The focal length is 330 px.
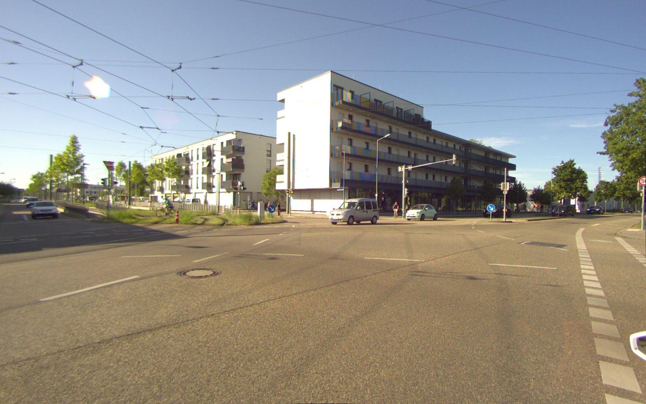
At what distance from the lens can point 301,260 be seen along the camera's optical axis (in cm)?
759

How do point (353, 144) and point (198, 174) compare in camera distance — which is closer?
point (353, 144)

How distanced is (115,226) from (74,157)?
1242 inches

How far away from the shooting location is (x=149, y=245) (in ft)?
34.3

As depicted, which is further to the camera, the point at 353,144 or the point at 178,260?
the point at 353,144

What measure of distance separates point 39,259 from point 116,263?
8.15 feet

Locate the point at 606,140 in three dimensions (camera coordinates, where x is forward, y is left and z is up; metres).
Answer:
(31.27, -26.53, 5.75)

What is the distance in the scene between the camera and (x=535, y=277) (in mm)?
6392

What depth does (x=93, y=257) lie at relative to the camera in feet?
26.4

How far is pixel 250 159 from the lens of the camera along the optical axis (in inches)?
2356

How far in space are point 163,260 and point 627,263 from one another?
36.4 ft

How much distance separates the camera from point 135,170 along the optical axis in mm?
64737

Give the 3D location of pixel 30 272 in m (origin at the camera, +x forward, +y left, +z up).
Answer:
(6.23, 5.55, -1.22)

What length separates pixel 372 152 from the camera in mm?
45177

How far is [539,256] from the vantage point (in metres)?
8.86

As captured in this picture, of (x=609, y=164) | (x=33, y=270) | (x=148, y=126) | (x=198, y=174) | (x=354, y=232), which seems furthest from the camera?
(x=198, y=174)

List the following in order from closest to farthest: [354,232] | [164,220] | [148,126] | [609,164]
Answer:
[354,232] < [148,126] < [164,220] < [609,164]

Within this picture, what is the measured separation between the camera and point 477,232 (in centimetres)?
1455

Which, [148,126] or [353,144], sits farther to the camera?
[353,144]

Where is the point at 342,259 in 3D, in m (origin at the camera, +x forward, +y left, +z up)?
(7.72, -0.39, -1.24)

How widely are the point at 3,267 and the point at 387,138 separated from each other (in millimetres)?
41617

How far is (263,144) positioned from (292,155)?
19838 mm

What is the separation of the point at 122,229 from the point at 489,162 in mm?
70634
